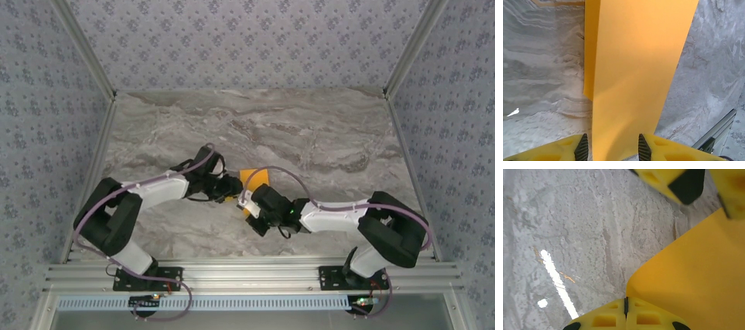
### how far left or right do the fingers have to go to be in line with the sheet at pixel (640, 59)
right 2.0 centimeters

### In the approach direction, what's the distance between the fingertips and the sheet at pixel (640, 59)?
5.5 centimeters

